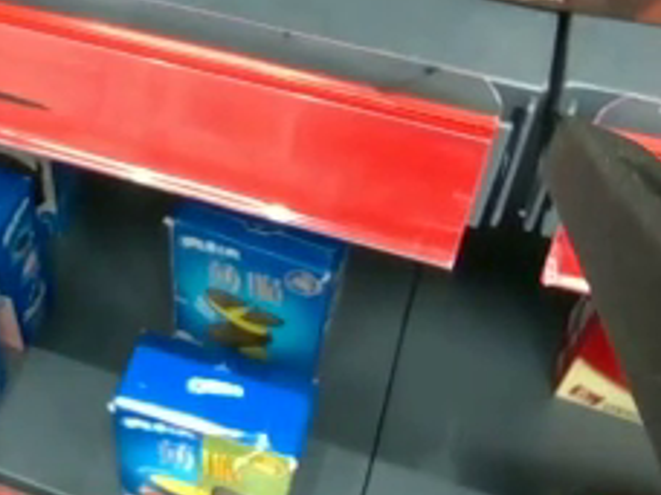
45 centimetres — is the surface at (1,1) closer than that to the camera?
yes
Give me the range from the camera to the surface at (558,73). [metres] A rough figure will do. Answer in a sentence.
The camera sees the surface at (558,73) at a depth of 0.24 metres.
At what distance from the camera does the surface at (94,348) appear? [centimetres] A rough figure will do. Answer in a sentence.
Relative to the camera, the surface at (94,348) sits at a depth of 60 centimetres.
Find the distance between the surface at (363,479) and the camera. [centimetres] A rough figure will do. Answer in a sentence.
The distance between the lens and the surface at (363,479) is 60 centimetres.
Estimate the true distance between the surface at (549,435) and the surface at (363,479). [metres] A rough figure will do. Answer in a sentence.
The segment joining the surface at (549,435) and the surface at (363,479) has a length of 0.12 metres.
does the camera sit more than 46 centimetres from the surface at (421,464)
yes
